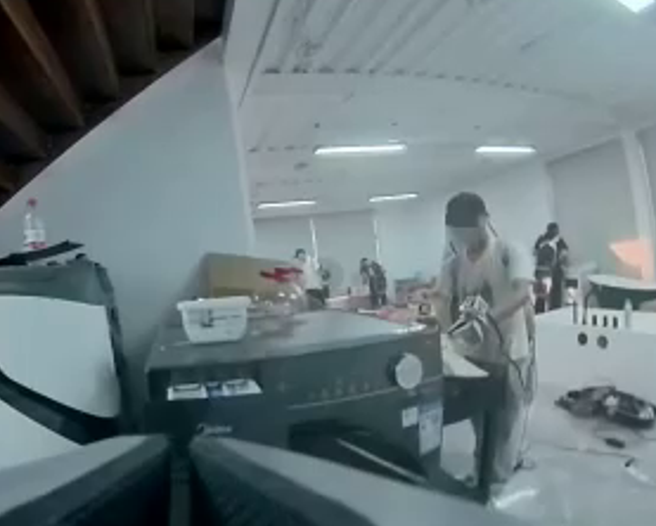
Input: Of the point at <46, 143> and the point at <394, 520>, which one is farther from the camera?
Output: the point at <46, 143>
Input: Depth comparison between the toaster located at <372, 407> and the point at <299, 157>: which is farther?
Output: not visible
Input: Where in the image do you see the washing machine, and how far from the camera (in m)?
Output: <309, 373>, 0.63 m
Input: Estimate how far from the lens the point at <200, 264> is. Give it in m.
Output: 1.93 m
